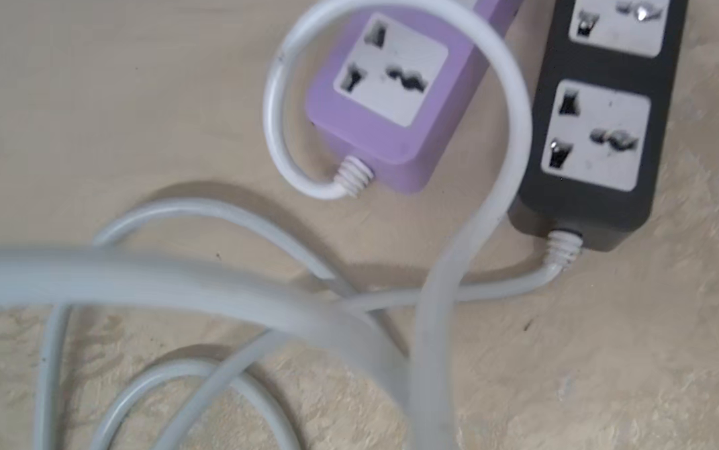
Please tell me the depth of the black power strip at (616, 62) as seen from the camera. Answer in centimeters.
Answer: 15.9
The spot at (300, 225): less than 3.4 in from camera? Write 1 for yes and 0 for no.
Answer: 0
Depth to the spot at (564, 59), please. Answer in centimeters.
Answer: 16.4
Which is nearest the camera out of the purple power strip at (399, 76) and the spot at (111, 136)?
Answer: purple power strip at (399, 76)
